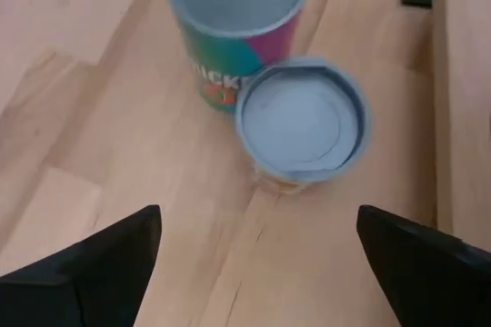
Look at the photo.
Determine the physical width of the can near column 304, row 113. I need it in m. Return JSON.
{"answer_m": 0.063}
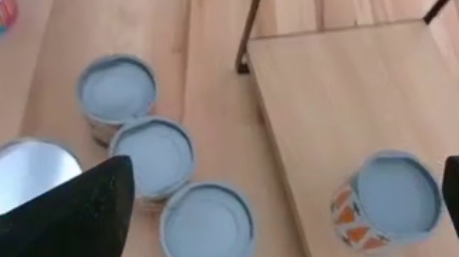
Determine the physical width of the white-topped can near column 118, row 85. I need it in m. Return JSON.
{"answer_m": 0.064}
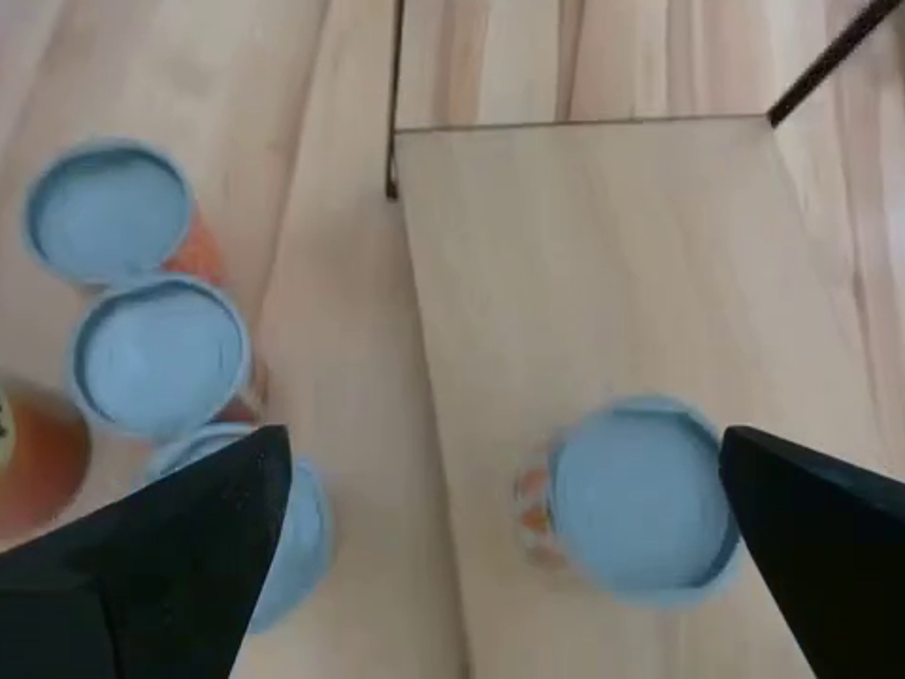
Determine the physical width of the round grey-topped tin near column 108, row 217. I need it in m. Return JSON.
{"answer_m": 0.063}
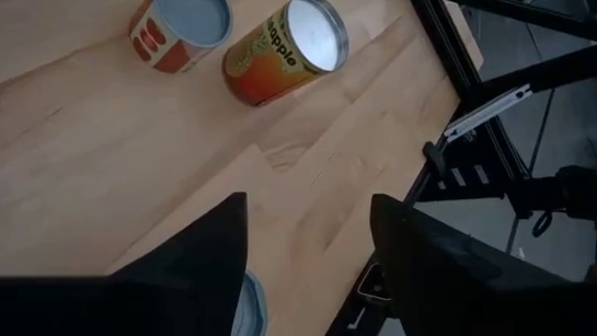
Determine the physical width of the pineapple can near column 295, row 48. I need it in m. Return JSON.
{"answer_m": 0.060}
